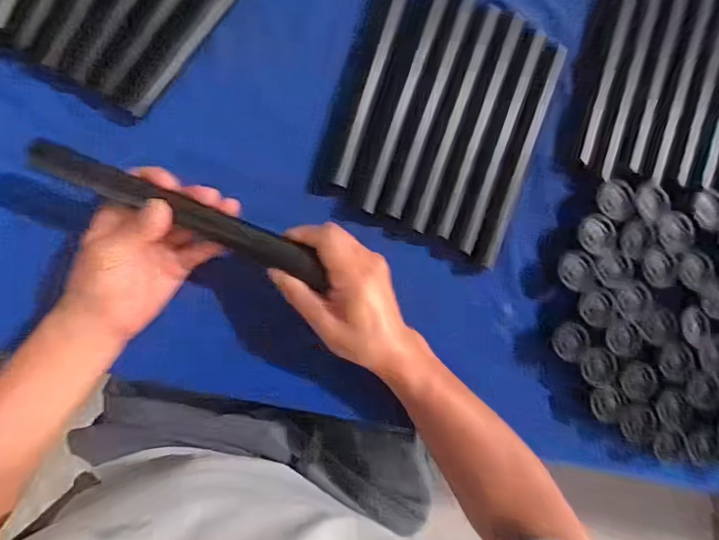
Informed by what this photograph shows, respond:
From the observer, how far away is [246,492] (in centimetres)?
33.6

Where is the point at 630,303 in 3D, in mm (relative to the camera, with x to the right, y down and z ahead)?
(257, 31, 423)

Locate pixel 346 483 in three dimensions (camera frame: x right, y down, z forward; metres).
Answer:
(-0.015, 0.236, 0.496)

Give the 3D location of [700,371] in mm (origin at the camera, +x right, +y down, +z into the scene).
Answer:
(334, 99, 437)

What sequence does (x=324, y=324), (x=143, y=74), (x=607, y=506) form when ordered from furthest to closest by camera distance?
(x=607, y=506)
(x=143, y=74)
(x=324, y=324)

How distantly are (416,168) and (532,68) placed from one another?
0.477 ft

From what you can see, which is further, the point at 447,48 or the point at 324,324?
the point at 447,48

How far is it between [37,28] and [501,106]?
1.331 ft

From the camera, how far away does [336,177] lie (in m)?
0.411

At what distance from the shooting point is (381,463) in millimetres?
496

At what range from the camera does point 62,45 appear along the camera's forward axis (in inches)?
14.82

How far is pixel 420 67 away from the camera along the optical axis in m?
0.411

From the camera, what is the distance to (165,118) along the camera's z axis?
398 millimetres

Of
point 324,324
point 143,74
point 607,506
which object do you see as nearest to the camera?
point 324,324

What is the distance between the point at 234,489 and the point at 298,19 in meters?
0.400

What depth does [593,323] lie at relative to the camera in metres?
0.422

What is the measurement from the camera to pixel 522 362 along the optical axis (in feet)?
1.476

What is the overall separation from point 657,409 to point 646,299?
108mm

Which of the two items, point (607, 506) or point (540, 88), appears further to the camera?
point (607, 506)

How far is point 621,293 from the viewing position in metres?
0.423

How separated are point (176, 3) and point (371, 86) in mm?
184

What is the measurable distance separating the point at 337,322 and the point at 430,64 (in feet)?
0.827
